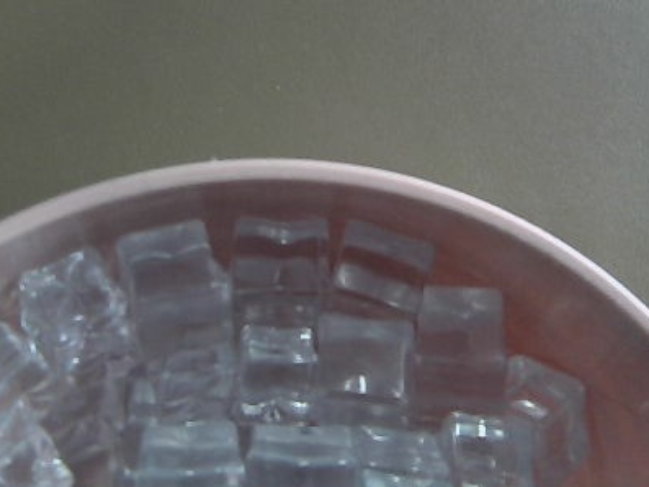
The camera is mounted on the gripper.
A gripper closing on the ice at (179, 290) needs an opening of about 1 in.
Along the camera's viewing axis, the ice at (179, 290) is 7 in out.
